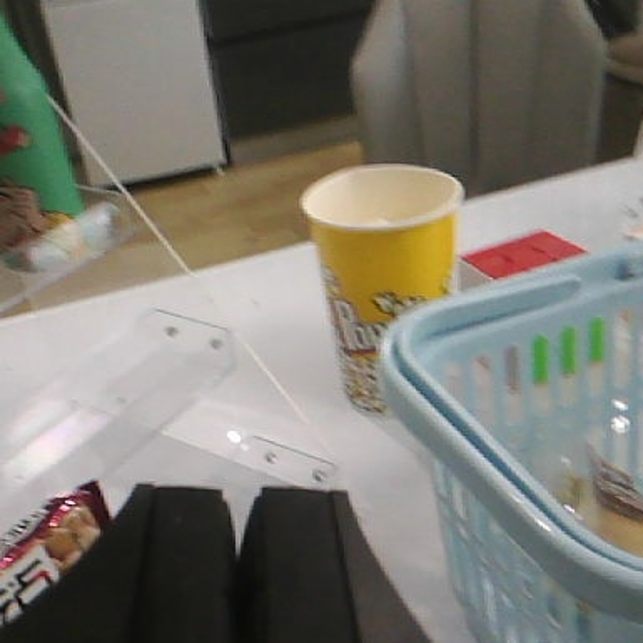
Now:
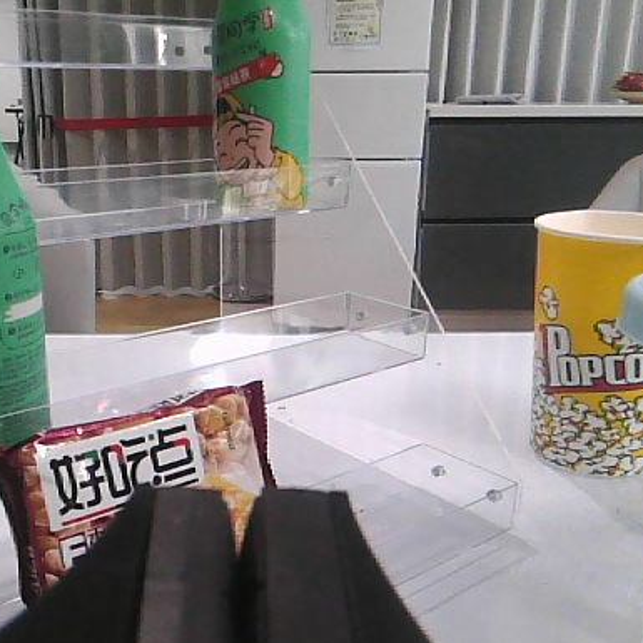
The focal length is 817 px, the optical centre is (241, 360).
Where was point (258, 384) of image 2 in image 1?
[94, 485]
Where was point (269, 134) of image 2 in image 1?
[35, 201]
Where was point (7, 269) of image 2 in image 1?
out of view
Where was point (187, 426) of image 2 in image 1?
[41, 558]
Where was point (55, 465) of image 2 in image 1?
out of view
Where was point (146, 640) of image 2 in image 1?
on the gripper
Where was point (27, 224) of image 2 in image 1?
out of view
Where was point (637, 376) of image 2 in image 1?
hidden
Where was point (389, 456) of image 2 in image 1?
[226, 434]
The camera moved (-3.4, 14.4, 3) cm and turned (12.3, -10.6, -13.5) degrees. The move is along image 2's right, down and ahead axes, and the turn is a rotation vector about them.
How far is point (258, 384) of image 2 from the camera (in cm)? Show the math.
In image 1: (94, 485)
Lens distortion: small
Corrected for the turn = (94, 485) rotated by (-12.3, 10.6, 13.5) degrees = (195, 646)
Shift in y = 646 - 384 = 262 px
Pixels from centre = 646 - 360 = 286 px
Depth = (focal length * move down - pixels from centre * move ahead) / shift = (817 * 14.4 - 286 * 3) / 262 = (11764.8 - 858) / 262 = 10906.8 / 262 = 41.6 cm
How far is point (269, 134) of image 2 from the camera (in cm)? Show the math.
In image 1: (35, 201)
Lens distortion: small
Corrected for the turn = (35, 201) rotated by (-12.3, 10.6, 13.5) degrees = (213, 355)
Shift in y = 355 - 134 = 221 px
Pixels from centre = 355 - 360 = -5 px
Depth = (focal length * move down - pixels from centre * move ahead) / shift = (817 * 14.4 - (-5) * 3) / 221 = (11764.8 - (-15)) / 221 = 11779.8 / 221 = 53.3 cm
